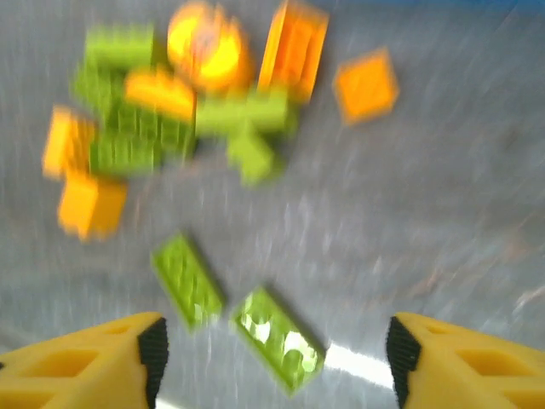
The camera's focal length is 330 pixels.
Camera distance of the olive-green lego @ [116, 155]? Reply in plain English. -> Measured from the camera, the olive-green lego @ [116, 155] is 26.7 cm away.
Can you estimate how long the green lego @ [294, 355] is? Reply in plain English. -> Along its longest axis, the green lego @ [294, 355] measures 6.6 cm.
